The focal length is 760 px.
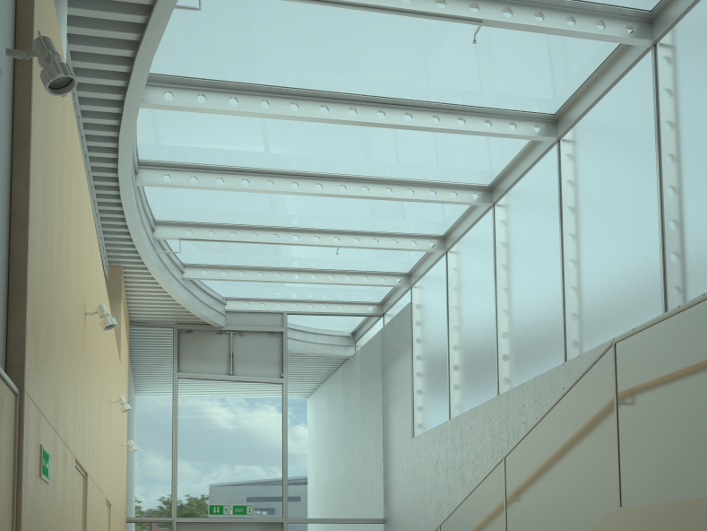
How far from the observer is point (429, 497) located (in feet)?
38.2

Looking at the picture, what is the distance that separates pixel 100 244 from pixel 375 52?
427 cm

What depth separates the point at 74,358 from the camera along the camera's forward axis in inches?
196

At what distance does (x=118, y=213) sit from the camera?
31.9 feet

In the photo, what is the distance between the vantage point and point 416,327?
13323mm

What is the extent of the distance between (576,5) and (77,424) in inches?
215

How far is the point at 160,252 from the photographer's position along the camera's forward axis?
11127mm

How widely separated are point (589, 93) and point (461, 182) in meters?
2.32

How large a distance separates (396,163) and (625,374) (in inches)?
233

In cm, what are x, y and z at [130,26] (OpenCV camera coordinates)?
(-167, -170, 663)

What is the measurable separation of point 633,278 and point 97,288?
4.81m

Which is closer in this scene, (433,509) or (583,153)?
(583,153)

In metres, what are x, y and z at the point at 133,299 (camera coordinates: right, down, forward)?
(-3.56, 0.57, 12.90)

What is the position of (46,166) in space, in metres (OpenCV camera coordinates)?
(-1.43, -0.43, 3.91)

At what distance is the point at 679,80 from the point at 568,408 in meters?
3.50

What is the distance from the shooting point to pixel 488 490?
6034 mm

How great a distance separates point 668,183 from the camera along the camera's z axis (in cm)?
703

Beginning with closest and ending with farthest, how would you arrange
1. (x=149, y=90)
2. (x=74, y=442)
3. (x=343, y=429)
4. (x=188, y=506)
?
(x=74, y=442) < (x=149, y=90) < (x=188, y=506) < (x=343, y=429)

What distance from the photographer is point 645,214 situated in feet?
23.9

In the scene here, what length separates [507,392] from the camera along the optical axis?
9.44 meters

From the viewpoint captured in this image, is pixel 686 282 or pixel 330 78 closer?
pixel 686 282

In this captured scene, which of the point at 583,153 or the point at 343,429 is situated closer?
the point at 583,153

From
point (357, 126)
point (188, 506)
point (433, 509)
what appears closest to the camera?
point (357, 126)
